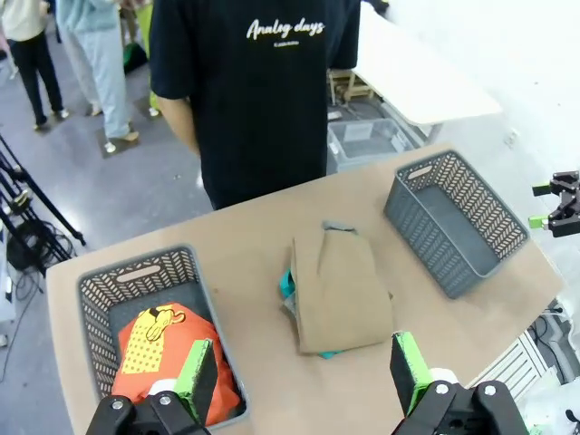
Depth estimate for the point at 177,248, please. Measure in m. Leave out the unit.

0.53

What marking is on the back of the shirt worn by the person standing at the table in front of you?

White "Analog days" lettering

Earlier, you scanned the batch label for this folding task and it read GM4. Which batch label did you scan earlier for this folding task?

The batch label I scanned was GM4.

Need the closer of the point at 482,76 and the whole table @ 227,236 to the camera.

whole table @ 227,236

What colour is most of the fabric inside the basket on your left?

Orange-red

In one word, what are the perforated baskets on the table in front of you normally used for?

Storage

